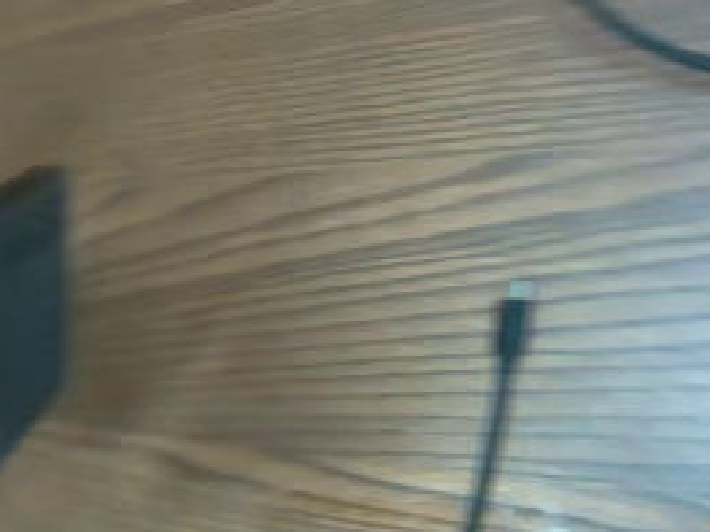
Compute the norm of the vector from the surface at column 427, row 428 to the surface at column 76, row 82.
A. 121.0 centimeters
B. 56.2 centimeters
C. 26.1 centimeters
C
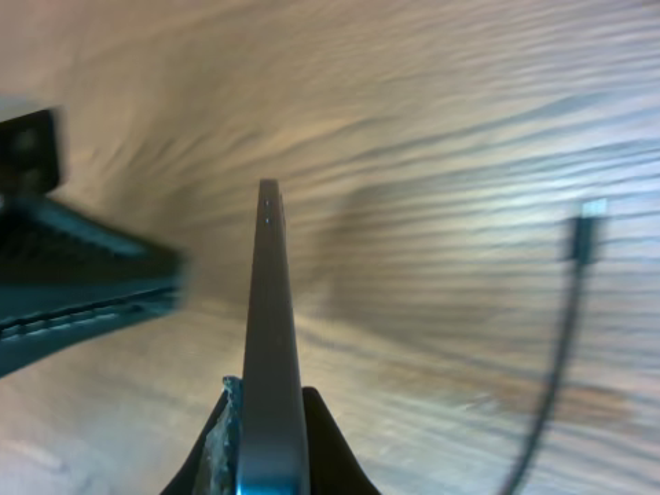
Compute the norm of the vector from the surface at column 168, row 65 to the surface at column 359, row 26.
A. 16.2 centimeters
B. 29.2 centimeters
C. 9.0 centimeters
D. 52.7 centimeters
A
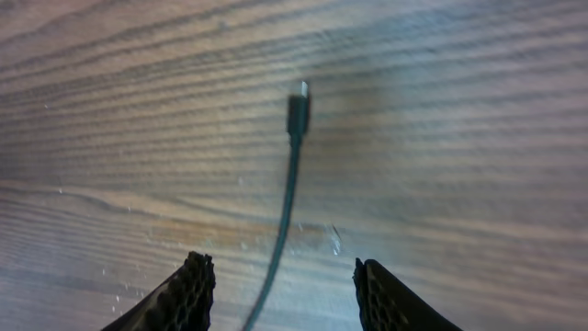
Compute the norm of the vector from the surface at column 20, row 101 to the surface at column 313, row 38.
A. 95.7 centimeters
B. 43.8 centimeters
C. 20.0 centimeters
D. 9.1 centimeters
C
